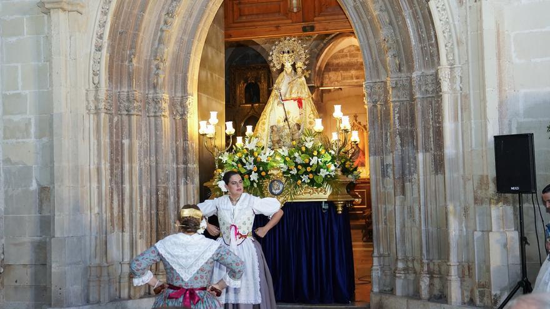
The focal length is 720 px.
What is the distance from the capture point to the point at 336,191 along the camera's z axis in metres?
8.42

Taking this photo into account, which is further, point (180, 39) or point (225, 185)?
point (180, 39)

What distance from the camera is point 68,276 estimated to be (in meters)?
7.65

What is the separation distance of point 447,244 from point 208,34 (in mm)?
4775

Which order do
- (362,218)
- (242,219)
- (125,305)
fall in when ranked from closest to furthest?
(242,219), (125,305), (362,218)

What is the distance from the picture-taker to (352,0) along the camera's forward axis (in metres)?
8.27

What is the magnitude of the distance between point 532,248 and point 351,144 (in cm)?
316

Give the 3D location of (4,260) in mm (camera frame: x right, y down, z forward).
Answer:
(-3021, 1188, 8047)

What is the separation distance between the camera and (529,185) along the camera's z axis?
6.10m

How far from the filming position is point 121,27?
8273 mm

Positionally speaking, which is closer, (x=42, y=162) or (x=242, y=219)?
(x=242, y=219)

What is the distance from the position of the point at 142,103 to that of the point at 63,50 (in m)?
1.14

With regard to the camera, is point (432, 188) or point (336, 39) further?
point (336, 39)

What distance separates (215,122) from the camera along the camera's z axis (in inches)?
361

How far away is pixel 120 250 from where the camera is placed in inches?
321

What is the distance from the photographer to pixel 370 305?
791cm

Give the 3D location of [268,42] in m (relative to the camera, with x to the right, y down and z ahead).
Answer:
(-0.14, -2.36, 15.12)

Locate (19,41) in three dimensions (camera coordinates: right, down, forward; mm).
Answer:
(-2899, -1282, 8156)

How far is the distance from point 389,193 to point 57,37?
4041 mm

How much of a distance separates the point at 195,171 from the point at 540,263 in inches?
169

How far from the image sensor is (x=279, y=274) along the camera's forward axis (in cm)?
851

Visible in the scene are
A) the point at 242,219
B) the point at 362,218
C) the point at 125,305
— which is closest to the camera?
the point at 242,219

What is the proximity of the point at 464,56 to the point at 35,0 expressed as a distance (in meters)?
4.75
